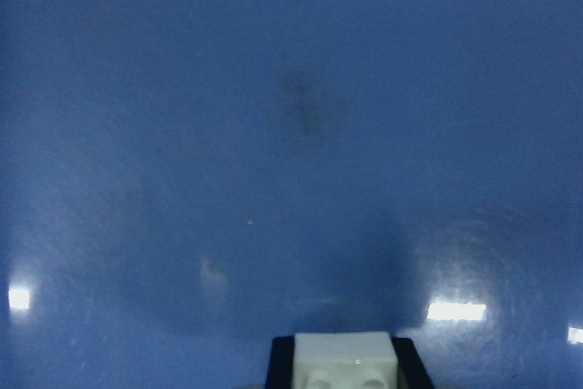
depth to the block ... 13.3cm.
